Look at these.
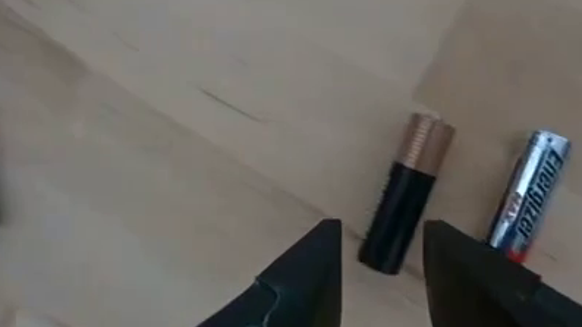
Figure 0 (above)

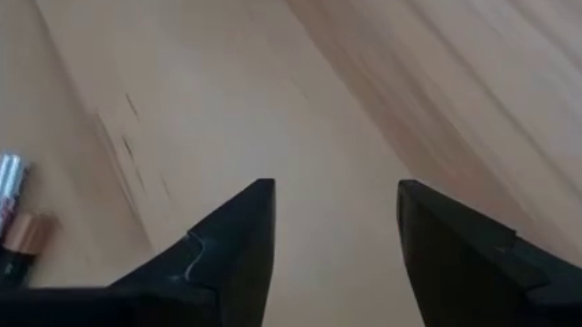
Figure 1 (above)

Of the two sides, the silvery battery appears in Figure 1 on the left.
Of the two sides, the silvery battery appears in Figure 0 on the right.
